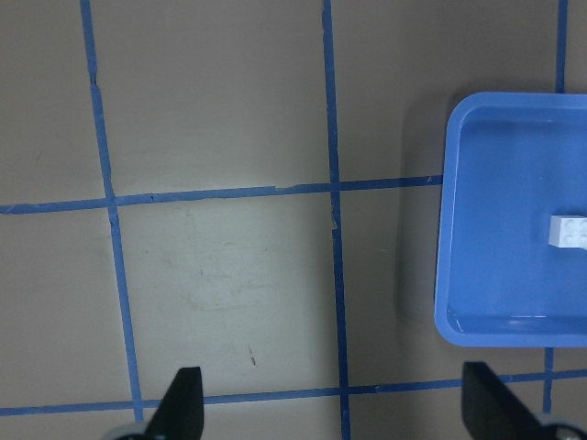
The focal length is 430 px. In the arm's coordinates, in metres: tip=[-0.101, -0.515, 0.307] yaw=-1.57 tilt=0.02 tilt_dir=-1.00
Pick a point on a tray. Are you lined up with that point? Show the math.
Tray: at (495, 230)
Where the gripper would land: (305, 245)
Gap right in the picture ≈ 0.209 m
Gap up in the picture ≈ 0.011 m
Picture right, in the arm's axes = (cos(yaw), sin(yaw)) = (cos(-1.57), sin(-1.57)) = (0.001, -1.000)
Picture up, in the arm's axes = (-sin(yaw), cos(yaw)) = (1.000, 0.001)
Move = gap right · picture right + gap up · picture up = 0.209 · (0.001, -1.000) + 0.011 · (1.000, 0.001) = (0.011, -0.209) m
Goal = tip + move = (-0.101, -0.515) + (0.011, -0.209) = (-0.090, -0.724) m
Distance to move = √(0.011² + (-0.209)²) = 0.209 m
Lined up (within 0.02 m)? 0.209 ≥ 0.02, so no
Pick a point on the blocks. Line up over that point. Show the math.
Blocks: at (569, 232)
Where the gripper would land: (305, 245)
Gap right in the picture ≈ 0.284 m
Gap up in the picture ≈ 0.008 m
Picture right, in the arm's axes = (cos(yaw), sin(yaw)) = (cos(-1.57), sin(-1.57)) = (0.001, -1.000)
Picture up, in the arm's axes = (-sin(yaw), cos(yaw)) = (1.000, 0.001)
Move = gap right · picture right + gap up · picture up = 0.284 · (0.001, -1.000) + 0.008 · (1.000, 0.001) = (0.008, -0.284) m
Goal = tip + move = (-0.101, -0.515) + (0.008, -0.284) = (-0.093, -0.799) m
Distance to move = √(0.008² + (-0.284)²) = 0.284 m
Lined up before the move (within 0.02 m)? 0.284 ≥ 0.02, so no
